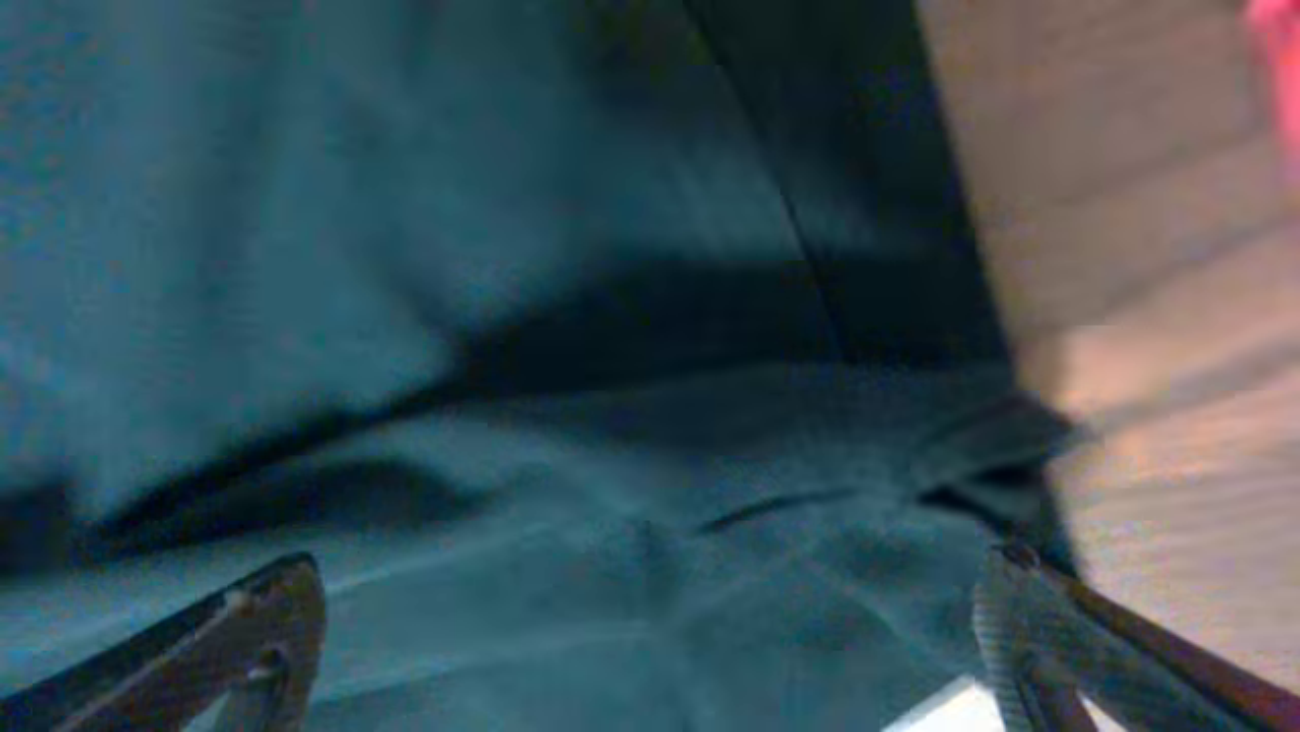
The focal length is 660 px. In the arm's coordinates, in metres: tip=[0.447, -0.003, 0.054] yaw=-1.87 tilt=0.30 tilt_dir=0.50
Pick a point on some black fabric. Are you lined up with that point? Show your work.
Black fabric: pixel (498, 314)
Going straight down, the gripper lands at: (699, 464)
Offset right in the picture ≈ -0.051 m
Offset up in the picture ≈ 0.032 m
Picture right, in the arm's axes = (cos(yaw), sin(yaw)) = (cos(-1.87), sin(-1.87)) = (-0.295, -0.956)
Picture up, in the arm's axes = (-sin(yaw), cos(yaw)) = (0.956, -0.295)
Move = offset right × picture right + offset up × picture up = -0.051 × (-0.295, -0.956) + 0.032 × (0.956, -0.295) = (0.046, 0.039) m
Target = tip + move = (0.447, -0.003) + (0.046, 0.039) = (0.493, 0.036) m
Length of the move = √(0.046² + 0.039²) = 0.060 m
Lined up (within 0.02 m)? 0.060 ≥ 0.02, so no
